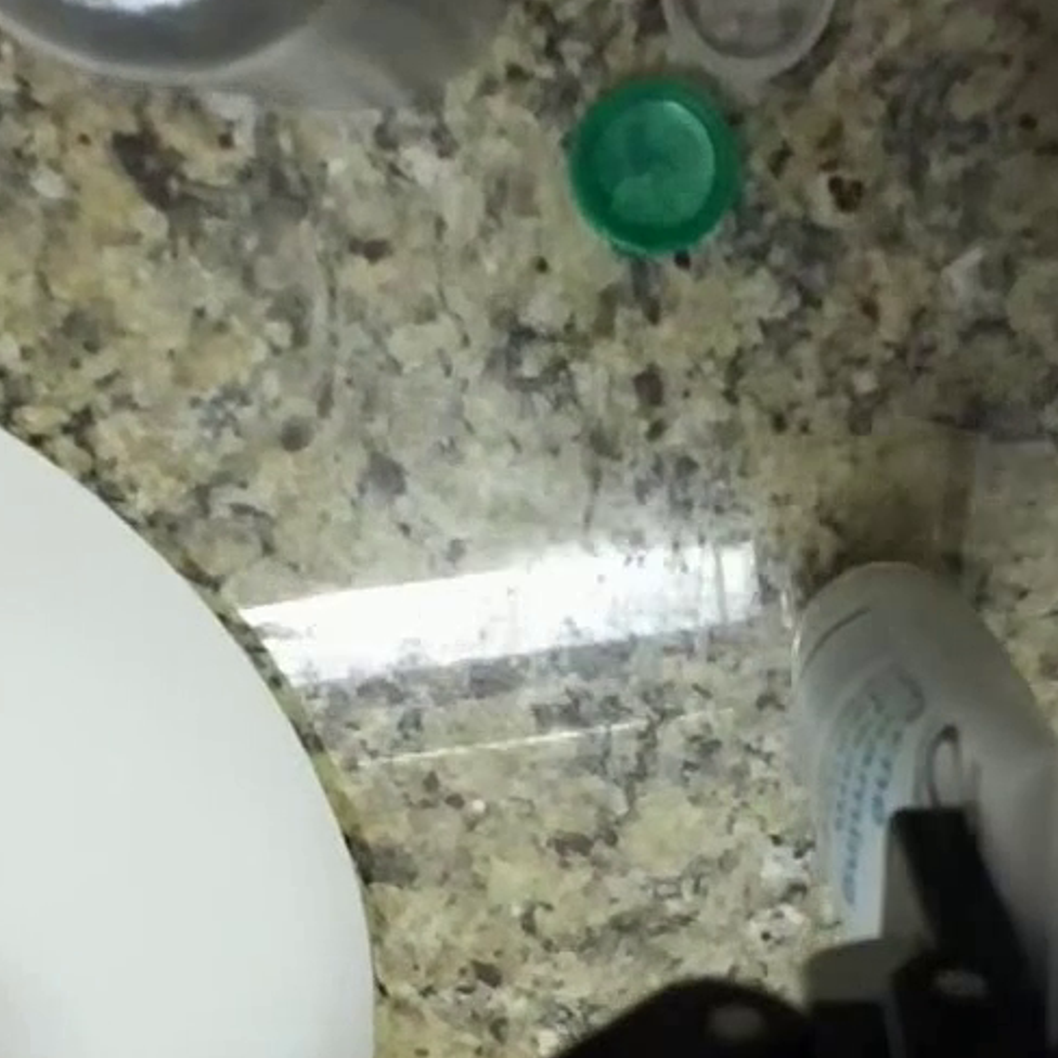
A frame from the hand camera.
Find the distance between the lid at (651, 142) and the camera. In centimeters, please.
29.6
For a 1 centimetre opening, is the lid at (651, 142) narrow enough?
Nope.
